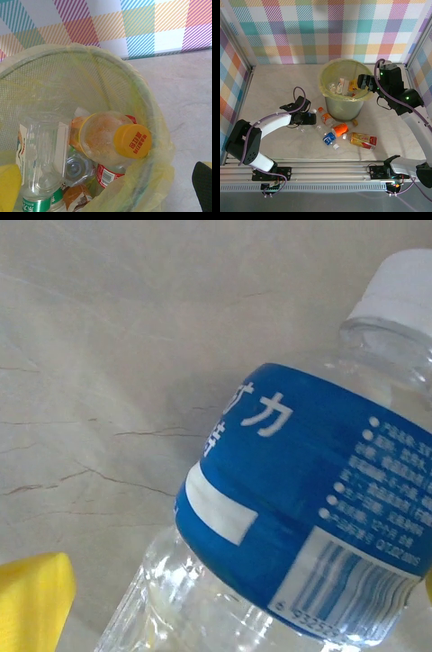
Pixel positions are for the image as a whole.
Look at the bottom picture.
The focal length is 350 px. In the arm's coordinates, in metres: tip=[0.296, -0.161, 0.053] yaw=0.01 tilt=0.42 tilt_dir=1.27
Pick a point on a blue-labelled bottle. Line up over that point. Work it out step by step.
Blue-labelled bottle: pixel (324, 491)
Spot straight below the gripper: (249, 570)
Error right in the picture ≈ 0.012 m
Error up in the picture ≈ 0.025 m
Picture right, in the arm's axes = (cos(yaw), sin(yaw)) = (cos(0.01), sin(0.01)) = (1.000, 0.010)
Picture up, in the arm's axes = (-sin(yaw), cos(yaw)) = (-0.010, 1.000)
Move = error right × picture right + error up × picture up = 0.012 × (1.000, 0.010) + 0.025 × (-0.010, 1.000) = (0.012, 0.025) m
Goal = tip + move = (0.296, -0.161) + (0.012, 0.025) = (0.308, -0.136) m
Length of the move = √(0.012² + 0.025²) = 0.028 m
Lined up already (within 0.02 m)? 0.028 ≥ 0.02, so no
